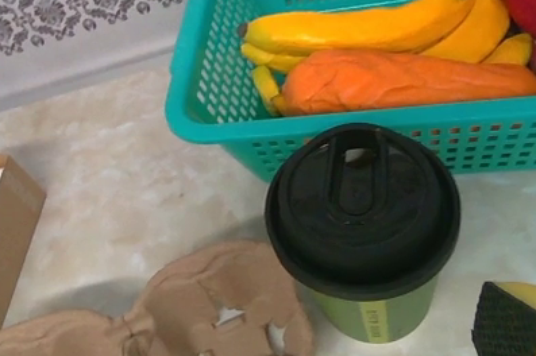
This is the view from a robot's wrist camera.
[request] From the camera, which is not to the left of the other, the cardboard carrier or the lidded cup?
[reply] the lidded cup
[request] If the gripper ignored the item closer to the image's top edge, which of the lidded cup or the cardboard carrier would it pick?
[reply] the cardboard carrier
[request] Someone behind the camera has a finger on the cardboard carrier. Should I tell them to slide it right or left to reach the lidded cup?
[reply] right
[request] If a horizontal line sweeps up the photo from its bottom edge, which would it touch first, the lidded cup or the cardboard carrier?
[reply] the cardboard carrier
